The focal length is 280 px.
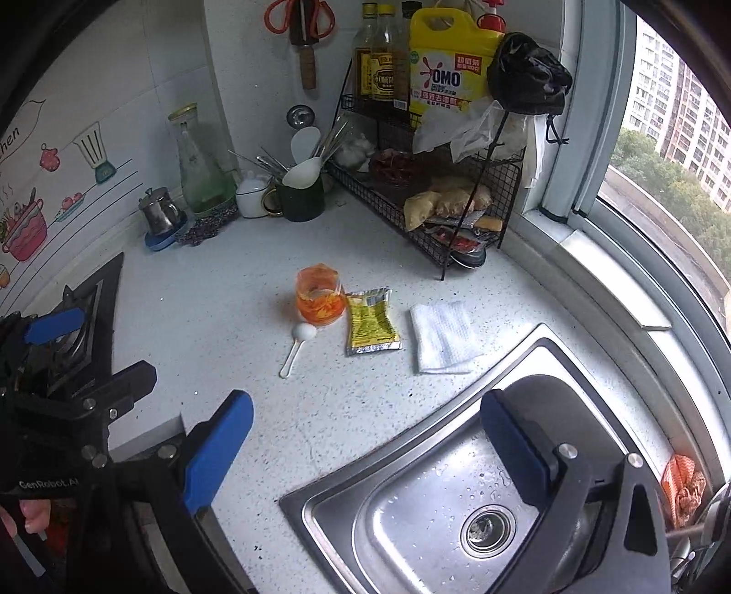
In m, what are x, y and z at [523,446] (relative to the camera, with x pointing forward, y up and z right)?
(0.073, -0.043, 0.051)

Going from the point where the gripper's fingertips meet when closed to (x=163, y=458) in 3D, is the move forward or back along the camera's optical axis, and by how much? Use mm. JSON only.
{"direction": "back", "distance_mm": 68}

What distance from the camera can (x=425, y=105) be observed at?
322mm

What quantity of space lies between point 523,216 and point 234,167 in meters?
0.61

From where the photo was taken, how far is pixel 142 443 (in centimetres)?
27.6

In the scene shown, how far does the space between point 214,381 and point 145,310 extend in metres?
0.24

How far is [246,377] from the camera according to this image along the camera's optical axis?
31.8cm

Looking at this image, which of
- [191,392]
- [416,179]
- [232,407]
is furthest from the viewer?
[416,179]

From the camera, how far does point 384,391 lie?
305mm

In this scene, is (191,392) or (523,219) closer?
(191,392)

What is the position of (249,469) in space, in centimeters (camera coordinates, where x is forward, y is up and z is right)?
(25.0, -16.9, -12.7)

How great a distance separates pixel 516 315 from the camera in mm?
361

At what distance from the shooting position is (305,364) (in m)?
0.33

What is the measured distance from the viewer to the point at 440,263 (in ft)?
1.35

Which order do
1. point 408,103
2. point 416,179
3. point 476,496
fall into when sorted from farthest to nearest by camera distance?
point 416,179 > point 408,103 > point 476,496

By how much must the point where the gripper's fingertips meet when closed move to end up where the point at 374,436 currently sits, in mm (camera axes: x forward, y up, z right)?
(145, -92, 8)

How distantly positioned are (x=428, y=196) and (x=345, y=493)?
1.314 ft

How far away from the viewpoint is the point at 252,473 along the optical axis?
24.8 cm

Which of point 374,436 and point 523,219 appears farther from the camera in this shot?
point 523,219

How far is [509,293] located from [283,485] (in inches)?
15.60

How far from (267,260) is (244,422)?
1.269 ft

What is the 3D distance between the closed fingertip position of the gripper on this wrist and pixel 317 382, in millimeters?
197

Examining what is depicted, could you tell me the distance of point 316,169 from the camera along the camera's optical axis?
0.39 metres

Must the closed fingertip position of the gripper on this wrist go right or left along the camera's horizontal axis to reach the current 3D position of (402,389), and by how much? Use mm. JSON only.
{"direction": "right", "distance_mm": 40}

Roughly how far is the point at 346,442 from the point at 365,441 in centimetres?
2.0

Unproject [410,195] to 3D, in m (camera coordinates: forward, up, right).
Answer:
(0.448, 0.207, 0.076)
